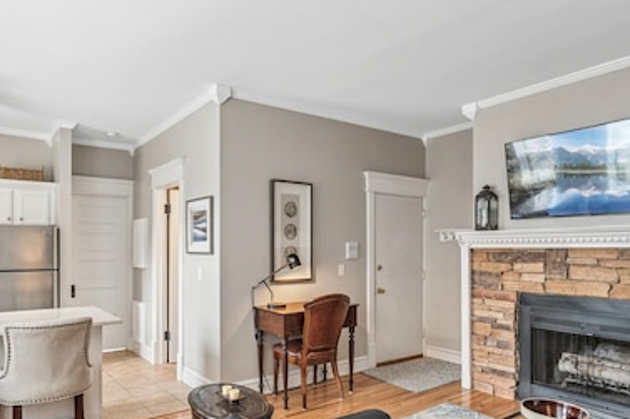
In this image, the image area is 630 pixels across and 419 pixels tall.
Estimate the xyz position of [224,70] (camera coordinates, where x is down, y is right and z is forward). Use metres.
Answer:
(-1.06, -0.72, 3.62)

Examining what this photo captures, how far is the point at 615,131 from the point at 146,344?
4908 millimetres

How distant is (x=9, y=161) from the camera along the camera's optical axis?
16.3 ft

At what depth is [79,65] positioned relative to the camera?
134 inches

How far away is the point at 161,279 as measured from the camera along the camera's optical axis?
500 centimetres

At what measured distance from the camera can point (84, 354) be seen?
8.36 ft

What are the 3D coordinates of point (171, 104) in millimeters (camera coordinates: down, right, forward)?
(-975, -1375, 4327)

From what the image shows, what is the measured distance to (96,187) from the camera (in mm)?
5420

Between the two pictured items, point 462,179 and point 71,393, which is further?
point 462,179

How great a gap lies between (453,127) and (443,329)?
2.29 metres

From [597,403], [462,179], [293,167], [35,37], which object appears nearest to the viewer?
[35,37]

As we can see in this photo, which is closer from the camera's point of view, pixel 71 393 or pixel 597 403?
pixel 71 393

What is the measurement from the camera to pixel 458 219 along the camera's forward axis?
17.5ft

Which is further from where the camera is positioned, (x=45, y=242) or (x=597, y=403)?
(x=45, y=242)

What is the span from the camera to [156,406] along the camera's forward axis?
3583 mm

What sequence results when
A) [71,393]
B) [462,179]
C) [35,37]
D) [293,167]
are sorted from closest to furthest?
1. [71,393]
2. [35,37]
3. [293,167]
4. [462,179]

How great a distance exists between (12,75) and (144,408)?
287cm

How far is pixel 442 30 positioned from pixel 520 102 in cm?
149

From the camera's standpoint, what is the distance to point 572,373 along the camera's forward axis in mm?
3812

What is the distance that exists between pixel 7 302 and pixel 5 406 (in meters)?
2.16

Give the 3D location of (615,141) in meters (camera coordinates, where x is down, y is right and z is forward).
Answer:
(-0.47, 2.15, 3.61)

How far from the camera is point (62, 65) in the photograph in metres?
3.39

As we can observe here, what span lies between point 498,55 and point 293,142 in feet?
6.01
